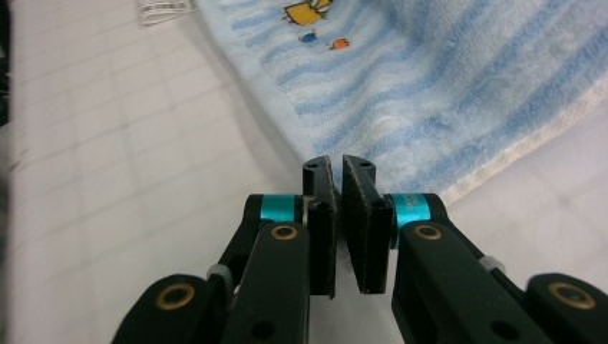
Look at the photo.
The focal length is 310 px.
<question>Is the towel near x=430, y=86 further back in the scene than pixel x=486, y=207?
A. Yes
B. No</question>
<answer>A.</answer>
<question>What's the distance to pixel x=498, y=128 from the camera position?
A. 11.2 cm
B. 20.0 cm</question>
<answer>A.</answer>
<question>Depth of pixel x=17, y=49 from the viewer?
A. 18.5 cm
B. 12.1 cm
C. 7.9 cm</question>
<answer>A.</answer>
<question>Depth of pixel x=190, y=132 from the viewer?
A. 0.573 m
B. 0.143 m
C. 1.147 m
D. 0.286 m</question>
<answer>B.</answer>
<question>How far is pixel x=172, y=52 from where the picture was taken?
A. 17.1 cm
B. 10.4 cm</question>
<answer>A.</answer>
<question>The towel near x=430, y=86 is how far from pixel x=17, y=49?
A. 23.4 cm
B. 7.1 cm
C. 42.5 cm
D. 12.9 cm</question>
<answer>A.</answer>
